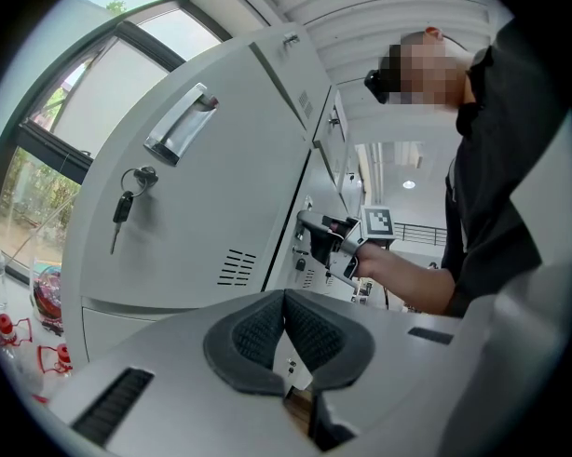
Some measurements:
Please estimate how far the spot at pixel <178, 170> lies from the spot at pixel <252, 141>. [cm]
13.2

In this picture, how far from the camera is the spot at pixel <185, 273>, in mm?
153

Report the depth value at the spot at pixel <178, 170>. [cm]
12.6

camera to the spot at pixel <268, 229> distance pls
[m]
0.279

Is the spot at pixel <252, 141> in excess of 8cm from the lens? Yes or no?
Yes.

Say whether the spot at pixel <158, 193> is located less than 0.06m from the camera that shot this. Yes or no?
No.

